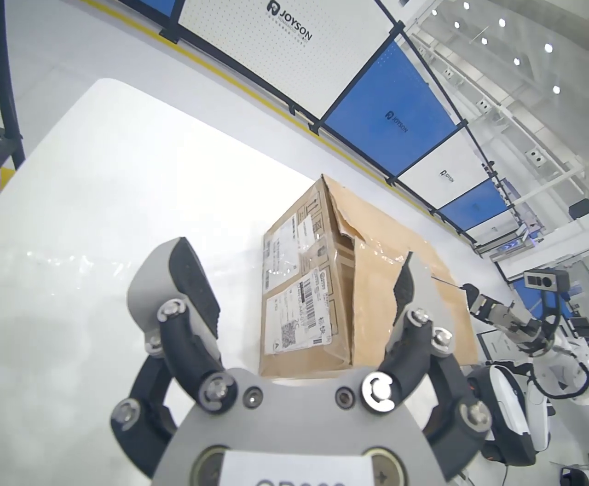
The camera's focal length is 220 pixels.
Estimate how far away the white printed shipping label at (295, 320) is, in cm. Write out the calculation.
Real span ≈ 7.7 cm
Edge pixels: (293, 283), (298, 349)
Apparent span = √((298 - 293)² + (349 - 283)²) = 66 px
Depth = focal length · real span / apparent span = 220 · 7.7 / 66 = 25.7 cm
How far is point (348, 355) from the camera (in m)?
0.184
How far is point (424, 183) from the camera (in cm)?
323.9
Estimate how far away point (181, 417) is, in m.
0.214
